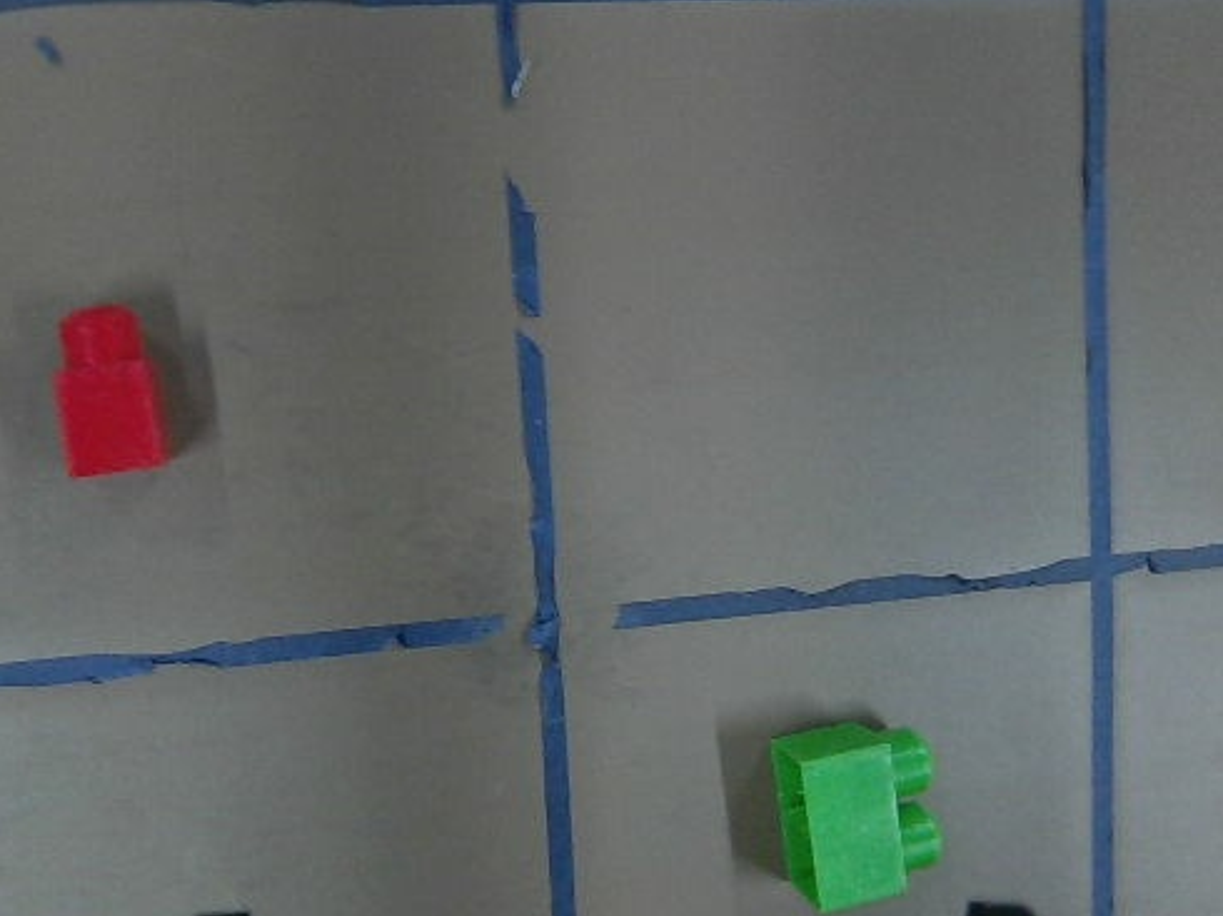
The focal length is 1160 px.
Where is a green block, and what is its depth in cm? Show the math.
Position in the image: (847, 777)
Endpoints: (848, 725), (870, 901)
Span in pixels = sqrt((870 - 848)^2 + (901 - 725)^2) = 177 px
Real span: about 6.8 cm
Distance = focal length * real span / span in pixels = 1160 * 6.8 / 177 = 44.6 cm
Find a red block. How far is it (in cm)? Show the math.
Position in the image: (108, 403)
Endpoints: (94, 308), (120, 470)
Span in pixels = sqrt((120 - 94)^2 + (470 - 308)^2) = 164 px
Real span: about 5.7 cm
Distance = focal length * real span / span in pixels = 1160 * 5.7 / 164 = 40.3 cm
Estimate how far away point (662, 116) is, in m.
0.440
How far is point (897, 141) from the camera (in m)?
0.456
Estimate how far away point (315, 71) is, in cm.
41.9
